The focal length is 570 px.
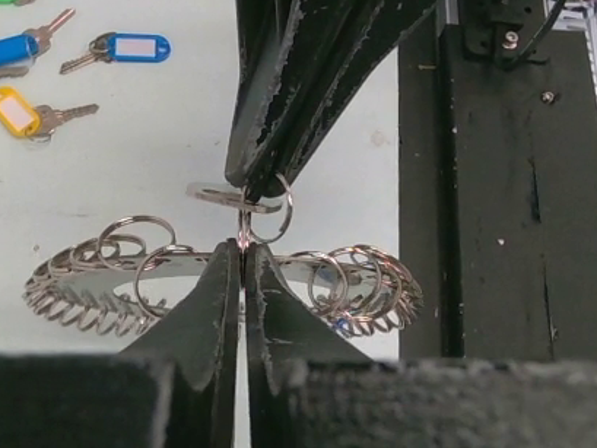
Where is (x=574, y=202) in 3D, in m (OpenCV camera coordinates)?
(0.200, -0.017, 0.433)

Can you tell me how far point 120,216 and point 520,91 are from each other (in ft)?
1.05

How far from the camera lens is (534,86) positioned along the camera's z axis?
461mm

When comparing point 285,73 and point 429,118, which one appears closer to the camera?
point 285,73

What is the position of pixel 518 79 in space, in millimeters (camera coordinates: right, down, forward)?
(174, -115, 461)

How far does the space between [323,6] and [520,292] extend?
1.115ft

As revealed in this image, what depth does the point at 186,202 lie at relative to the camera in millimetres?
395

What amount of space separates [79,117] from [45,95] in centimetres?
3.2

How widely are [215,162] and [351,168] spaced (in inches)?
3.90

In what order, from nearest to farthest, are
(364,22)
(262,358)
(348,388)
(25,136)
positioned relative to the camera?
(348,388)
(262,358)
(364,22)
(25,136)

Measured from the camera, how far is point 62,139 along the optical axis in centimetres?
39.5

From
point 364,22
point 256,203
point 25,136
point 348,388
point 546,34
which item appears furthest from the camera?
point 546,34

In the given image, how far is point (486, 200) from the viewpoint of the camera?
42.5cm

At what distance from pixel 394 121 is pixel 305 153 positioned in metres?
0.32

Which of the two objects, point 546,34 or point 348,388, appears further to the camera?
point 546,34

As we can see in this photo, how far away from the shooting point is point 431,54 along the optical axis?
0.48 m

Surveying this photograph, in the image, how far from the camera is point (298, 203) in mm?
407

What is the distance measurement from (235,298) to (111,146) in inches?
12.68

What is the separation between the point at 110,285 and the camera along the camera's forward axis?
6.90 inches

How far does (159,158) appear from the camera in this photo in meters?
0.40

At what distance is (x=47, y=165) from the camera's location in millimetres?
388

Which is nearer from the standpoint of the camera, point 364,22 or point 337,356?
point 337,356

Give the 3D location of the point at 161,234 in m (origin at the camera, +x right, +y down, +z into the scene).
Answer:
(-0.094, 0.007, 0.385)
